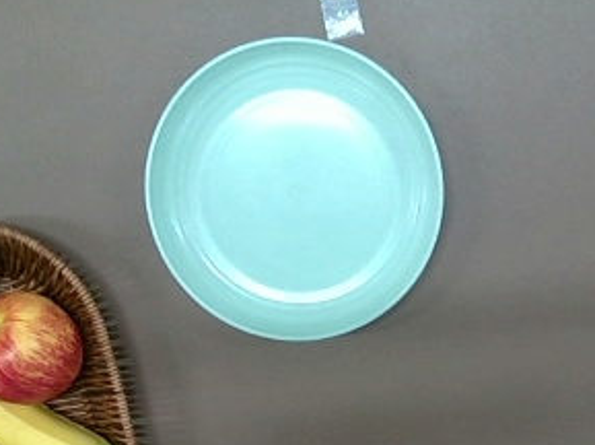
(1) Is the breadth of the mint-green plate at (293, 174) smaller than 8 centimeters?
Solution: no
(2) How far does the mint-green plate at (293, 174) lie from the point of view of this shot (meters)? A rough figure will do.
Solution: 0.54 meters or so.
